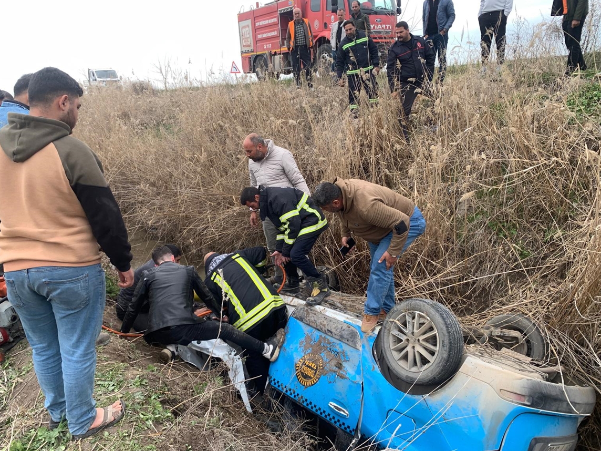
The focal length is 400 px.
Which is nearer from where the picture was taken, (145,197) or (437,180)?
(437,180)

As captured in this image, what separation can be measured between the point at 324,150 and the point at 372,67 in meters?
1.75

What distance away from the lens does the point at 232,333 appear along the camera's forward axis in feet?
11.4

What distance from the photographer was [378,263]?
10.8ft

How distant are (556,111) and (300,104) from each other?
401 cm

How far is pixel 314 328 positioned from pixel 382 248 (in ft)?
2.92

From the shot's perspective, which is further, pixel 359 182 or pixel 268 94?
pixel 268 94

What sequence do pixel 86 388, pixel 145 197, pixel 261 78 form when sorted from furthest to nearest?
pixel 261 78
pixel 145 197
pixel 86 388

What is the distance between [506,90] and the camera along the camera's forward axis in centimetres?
488

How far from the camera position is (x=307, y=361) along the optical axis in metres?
3.11

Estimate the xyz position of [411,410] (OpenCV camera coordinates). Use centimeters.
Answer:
(68, 114, 244)

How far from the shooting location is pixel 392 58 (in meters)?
5.79

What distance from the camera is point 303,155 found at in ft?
19.2

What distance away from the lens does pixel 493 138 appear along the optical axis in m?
4.36

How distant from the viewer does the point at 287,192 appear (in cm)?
415

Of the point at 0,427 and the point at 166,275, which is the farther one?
the point at 166,275

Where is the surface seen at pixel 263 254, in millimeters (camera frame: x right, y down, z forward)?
(-422, 333, 4504)

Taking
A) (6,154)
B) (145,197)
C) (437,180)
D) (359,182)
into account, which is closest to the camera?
(6,154)

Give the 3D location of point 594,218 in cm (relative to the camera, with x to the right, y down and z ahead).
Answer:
(220, -5, 296)

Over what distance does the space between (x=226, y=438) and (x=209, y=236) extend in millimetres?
3689

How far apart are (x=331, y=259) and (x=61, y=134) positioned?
11.0 feet

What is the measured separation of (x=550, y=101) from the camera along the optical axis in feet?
14.4

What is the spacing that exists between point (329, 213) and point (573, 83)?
3.02 m
